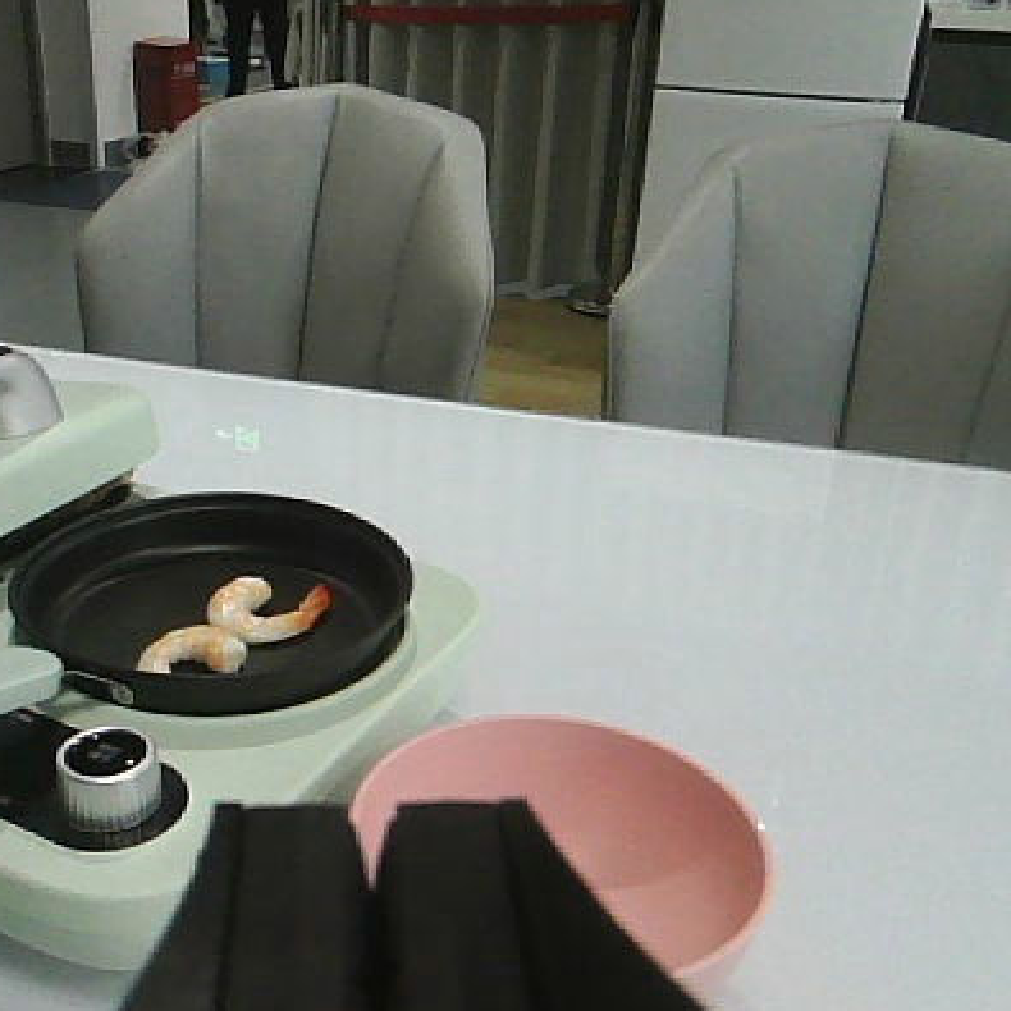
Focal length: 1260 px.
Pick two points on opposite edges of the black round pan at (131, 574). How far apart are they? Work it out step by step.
Physical size: about 15.6 cm
Opposite edges: (11, 604), (408, 604)
Size in the image = 408 - 11 = 397 px
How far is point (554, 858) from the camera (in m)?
0.10
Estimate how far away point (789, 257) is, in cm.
122.6
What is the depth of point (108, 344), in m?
1.40
